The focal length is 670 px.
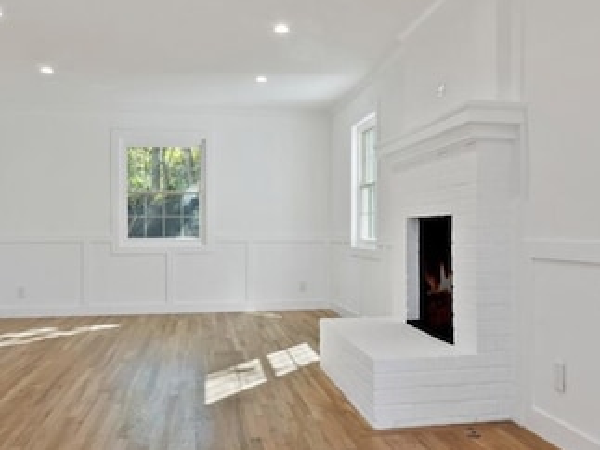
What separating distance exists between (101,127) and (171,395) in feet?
15.9

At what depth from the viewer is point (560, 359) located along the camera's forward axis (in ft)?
9.52

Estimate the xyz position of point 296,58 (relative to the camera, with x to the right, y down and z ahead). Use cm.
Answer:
(-2, -142, 574)

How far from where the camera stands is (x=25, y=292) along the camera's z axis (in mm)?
7906

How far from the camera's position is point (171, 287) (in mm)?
8103

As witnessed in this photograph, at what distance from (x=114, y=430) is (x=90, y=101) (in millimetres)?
5151

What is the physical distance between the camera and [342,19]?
4.65 metres

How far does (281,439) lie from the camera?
311 centimetres

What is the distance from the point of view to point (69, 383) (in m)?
4.39

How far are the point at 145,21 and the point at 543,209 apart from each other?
310 centimetres

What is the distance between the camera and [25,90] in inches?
280

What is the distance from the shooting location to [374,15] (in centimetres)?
455

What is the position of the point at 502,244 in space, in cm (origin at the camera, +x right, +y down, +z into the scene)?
(103, 10, 331)

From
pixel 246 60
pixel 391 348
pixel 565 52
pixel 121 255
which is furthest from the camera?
pixel 121 255

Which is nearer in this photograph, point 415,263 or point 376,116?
point 415,263

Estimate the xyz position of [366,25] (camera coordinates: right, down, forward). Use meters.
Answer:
(0.49, -1.43, 4.76)

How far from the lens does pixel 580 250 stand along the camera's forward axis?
2.72 metres

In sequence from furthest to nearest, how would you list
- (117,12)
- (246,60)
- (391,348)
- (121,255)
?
(121,255)
(246,60)
(117,12)
(391,348)

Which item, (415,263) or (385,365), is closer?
(385,365)

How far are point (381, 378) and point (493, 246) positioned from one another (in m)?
0.87

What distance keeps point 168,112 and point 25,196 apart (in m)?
1.90

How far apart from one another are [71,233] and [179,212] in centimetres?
125

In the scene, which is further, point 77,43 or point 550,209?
point 77,43
